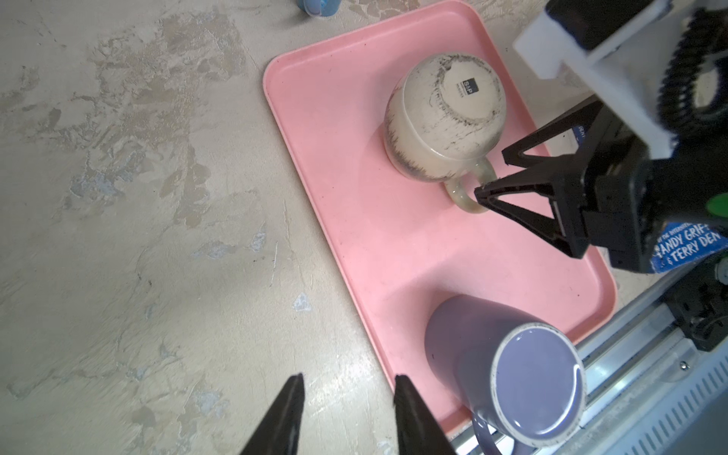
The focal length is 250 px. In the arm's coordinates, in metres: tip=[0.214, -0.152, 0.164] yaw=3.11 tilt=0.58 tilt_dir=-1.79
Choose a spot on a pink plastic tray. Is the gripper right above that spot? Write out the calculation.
Pink plastic tray: pixel (415, 251)
Going straight down, the gripper lands at: (327, 293)
Offset right in the image: about 0.091 m
Offset up in the image: about 0.037 m
Image right, in the arm's axes = (cos(yaw), sin(yaw)) = (cos(3.11), sin(3.11)) = (-1.000, 0.032)
Image up, in the arm's axes = (-sin(yaw), cos(yaw)) = (-0.032, -1.000)
Move = offset right * image right + offset up * image up = 0.091 * (-1.000, 0.032) + 0.037 * (-0.032, -1.000) = (-0.092, -0.034) m
Goal = tip + move = (0.214, -0.152) + (-0.092, -0.034) = (0.122, -0.186) m
Distance to move = sqrt((-0.092)^2 + (-0.034)^2) = 0.098 m
Lined up (within 0.02 m)? 0.098 >= 0.02, so no
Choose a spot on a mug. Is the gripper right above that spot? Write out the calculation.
Mug: pixel (446, 106)
Going straight down, the gripper lands at: (327, 293)
Offset right in the image: about 0.086 m
Offset up in the image: about 0.141 m
Image right, in the arm's axes = (cos(yaw), sin(yaw)) = (cos(3.11), sin(3.11)) = (-1.000, 0.032)
Image up, in the arm's axes = (-sin(yaw), cos(yaw)) = (-0.032, -1.000)
Move = offset right * image right + offset up * image up = 0.086 * (-1.000, 0.032) + 0.141 * (-0.032, -1.000) = (-0.091, -0.138) m
Goal = tip + move = (0.214, -0.152) + (-0.091, -0.138) = (0.123, -0.290) m
Distance to move = sqrt((-0.091)^2 + (-0.138)^2) = 0.165 m
Lined up (within 0.02 m)? 0.165 >= 0.02, so no
